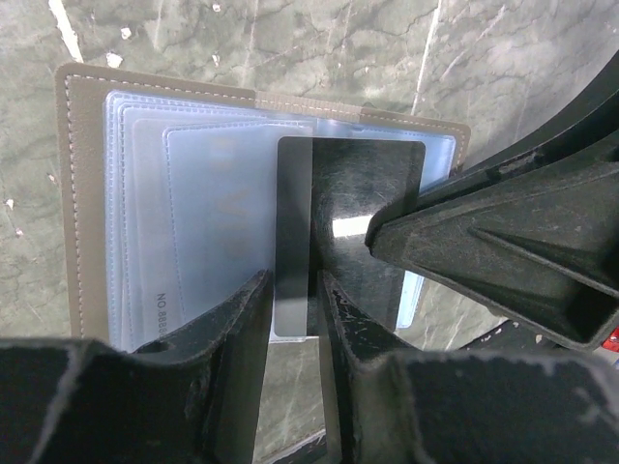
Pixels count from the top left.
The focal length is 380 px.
Q: Identify whichever of the surface at (x=271, y=346) and the surface at (x=161, y=77) lies farther from the camera. Reply in plain English.
A: Out of the surface at (x=271, y=346) and the surface at (x=161, y=77), the one further from the camera is the surface at (x=271, y=346).
Q: Give me the depth of the surface at (x=357, y=107). Reply in plain English.
A: The surface at (x=357, y=107) sits 154 mm from the camera.
Q: Relative to the camera, is the surface at (x=230, y=320) farther off than the surface at (x=57, y=215)? (yes/no)
A: no
Q: depth from camera for the surface at (x=447, y=272)
Reply in plain English.
A: The distance between the lens and the surface at (x=447, y=272) is 141 mm.
Q: What's the spatial distance between the surface at (x=161, y=77) and the surface at (x=271, y=346)? Reply in plain English.
A: A string stretched from the surface at (x=161, y=77) to the surface at (x=271, y=346) would measure 119 mm.
Q: Guess how far the surface at (x=200, y=280) is from the lens. Reply in plain English.
A: In camera coordinates, the surface at (x=200, y=280) has a depth of 142 mm.
